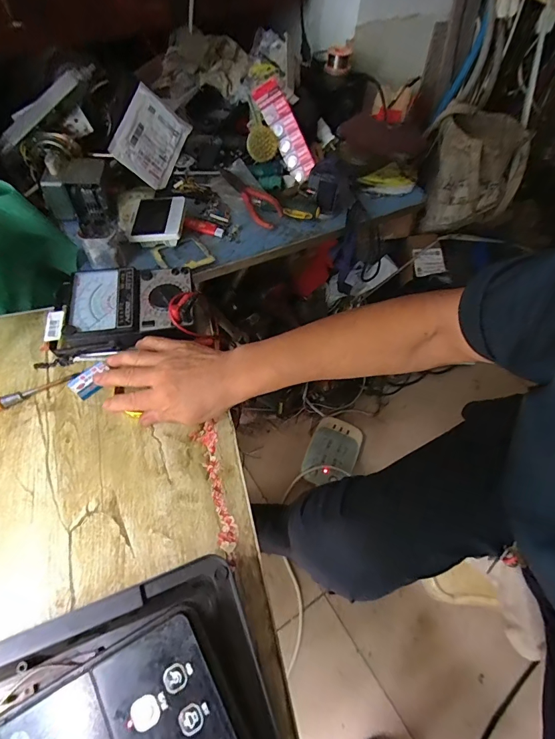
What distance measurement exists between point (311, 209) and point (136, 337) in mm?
390

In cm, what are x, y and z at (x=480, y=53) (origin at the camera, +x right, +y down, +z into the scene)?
(58.0, -90.2, 110.1)

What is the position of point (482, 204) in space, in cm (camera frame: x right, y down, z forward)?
(53.1, -42.9, 99.9)

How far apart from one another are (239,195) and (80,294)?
0.36m

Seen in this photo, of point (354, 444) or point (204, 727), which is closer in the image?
point (204, 727)

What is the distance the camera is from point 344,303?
1.05 meters

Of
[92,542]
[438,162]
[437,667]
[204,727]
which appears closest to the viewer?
[204,727]

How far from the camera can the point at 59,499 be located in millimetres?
430

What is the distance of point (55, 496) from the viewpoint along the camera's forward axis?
43.1 centimetres

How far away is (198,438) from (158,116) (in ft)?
2.00

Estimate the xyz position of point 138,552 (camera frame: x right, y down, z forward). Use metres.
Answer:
(-0.146, 0.193, 0.405)

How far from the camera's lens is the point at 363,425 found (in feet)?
3.29

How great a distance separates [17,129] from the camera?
655 mm

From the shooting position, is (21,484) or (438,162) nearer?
(21,484)

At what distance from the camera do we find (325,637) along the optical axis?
0.78m

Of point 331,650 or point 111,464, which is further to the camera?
point 331,650

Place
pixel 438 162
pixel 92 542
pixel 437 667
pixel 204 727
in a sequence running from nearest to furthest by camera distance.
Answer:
pixel 204 727 < pixel 92 542 < pixel 437 667 < pixel 438 162

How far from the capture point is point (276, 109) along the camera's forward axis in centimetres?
72.7

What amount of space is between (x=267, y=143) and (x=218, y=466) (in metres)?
0.61

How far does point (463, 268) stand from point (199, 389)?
2.853 ft

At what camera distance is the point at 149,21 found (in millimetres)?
712

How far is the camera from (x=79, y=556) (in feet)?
1.32

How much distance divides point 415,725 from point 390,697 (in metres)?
0.06
